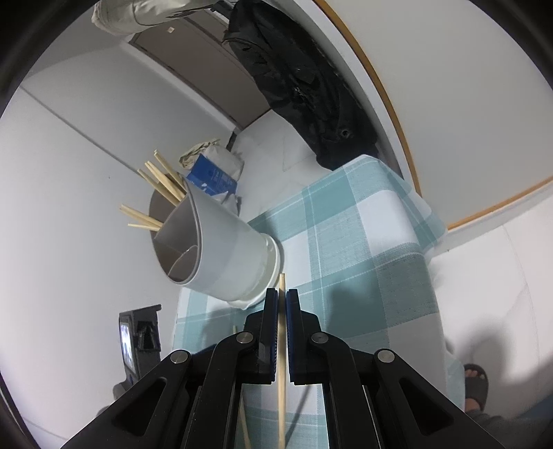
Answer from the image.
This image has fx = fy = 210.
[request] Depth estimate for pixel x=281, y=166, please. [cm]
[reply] Roughly 129.0cm from the viewpoint.
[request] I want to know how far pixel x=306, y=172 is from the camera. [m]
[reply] 1.092m from the camera.
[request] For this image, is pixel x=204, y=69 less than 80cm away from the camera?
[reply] no
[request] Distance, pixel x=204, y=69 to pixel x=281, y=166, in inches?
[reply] Close to 67.4in.
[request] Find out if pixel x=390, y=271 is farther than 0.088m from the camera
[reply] yes
